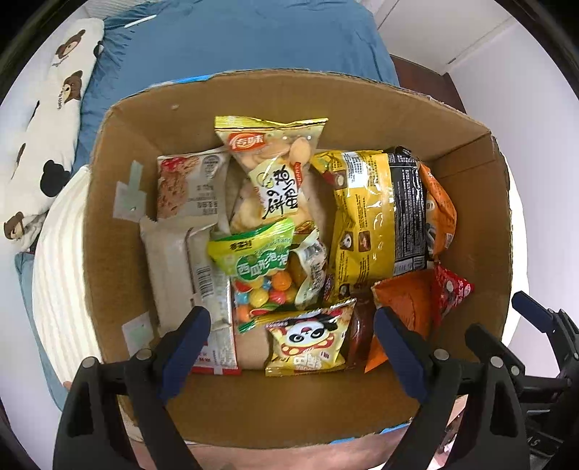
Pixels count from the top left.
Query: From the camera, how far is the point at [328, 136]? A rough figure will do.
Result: 18 cm
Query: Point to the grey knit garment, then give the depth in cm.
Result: No grey knit garment in view, so I can't say.
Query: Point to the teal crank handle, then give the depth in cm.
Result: There isn't a teal crank handle in this view.
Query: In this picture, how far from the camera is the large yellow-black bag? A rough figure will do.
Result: 17 cm
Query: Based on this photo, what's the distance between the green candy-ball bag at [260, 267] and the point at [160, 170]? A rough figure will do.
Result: 13 cm
